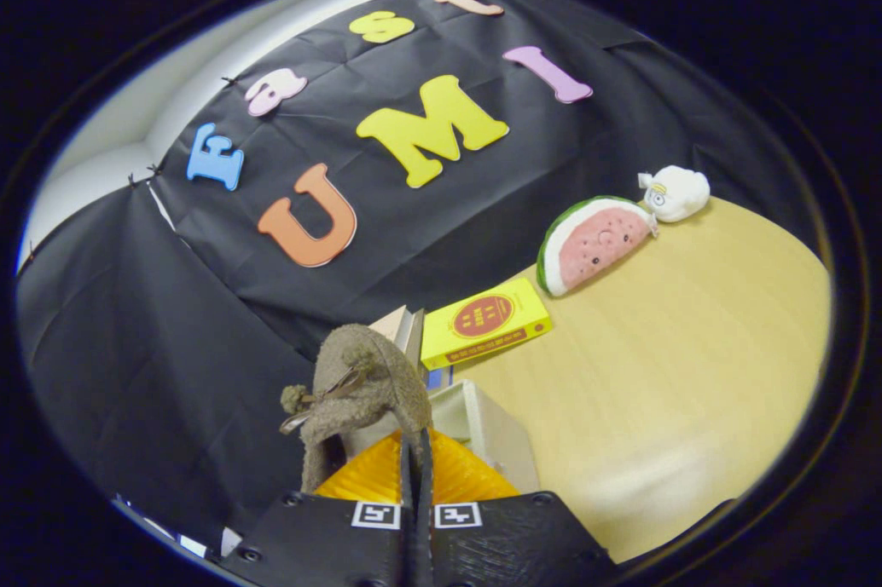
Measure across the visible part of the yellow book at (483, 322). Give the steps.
Real span ≈ 27.3 cm
Endpoints: (421, 345), (542, 301)
Apparent span = √((542 − 421)² + (345 − 301)²) = 129 px
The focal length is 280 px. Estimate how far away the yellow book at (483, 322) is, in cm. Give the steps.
Distance = focal length × real span / apparent span = 280 × 27.3 / 129 = 59.3 cm
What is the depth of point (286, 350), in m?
0.986
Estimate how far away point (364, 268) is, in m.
0.875
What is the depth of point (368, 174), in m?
0.713
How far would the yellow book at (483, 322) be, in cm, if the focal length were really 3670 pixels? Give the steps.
Distance = focal length × real span / apparent span = 3670 × 27.3 / 129 = 776.7 cm
